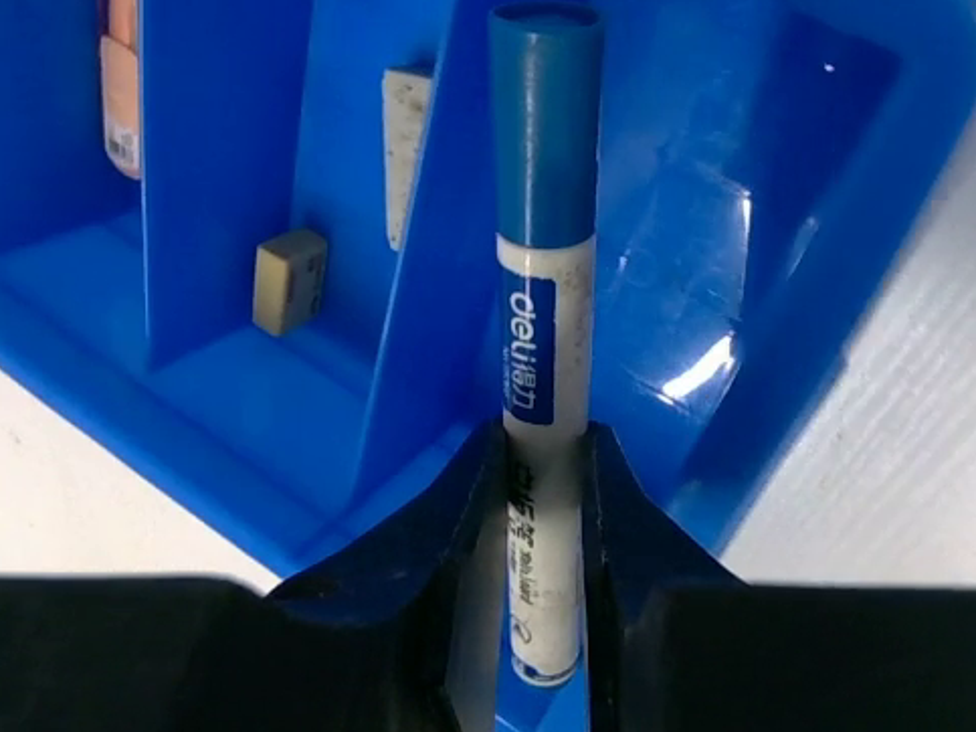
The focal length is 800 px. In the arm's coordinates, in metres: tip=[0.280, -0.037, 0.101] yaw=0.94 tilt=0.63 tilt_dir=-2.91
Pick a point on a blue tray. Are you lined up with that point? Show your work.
Blue tray: at (795, 61)
Where the gripper would land if lowered straight down: (713, 284)
Gap right in the image ≈ 0.016 m
Gap up in the image ≈ 0.058 m
Image right, in the arm's axes = (cos(yaw), sin(yaw)) = (cos(0.94), sin(0.94)) = (0.590, 0.808)
Image up, in the arm's axes = (-sin(yaw), cos(yaw)) = (-0.808, 0.590)
Move = gap right × image right + gap up × image up = 0.016 × (0.590, 0.808) + 0.058 × (-0.808, 0.590) = (-0.037, 0.047) m
Goal = tip + move = (0.280, -0.037) + (-0.037, 0.047) = (0.243, 0.010) m
Distance to move = √((-0.037)² + 0.047²) = 0.060 m
Lined up (within 0.02 m)? 0.060 ≥ 0.02, so no
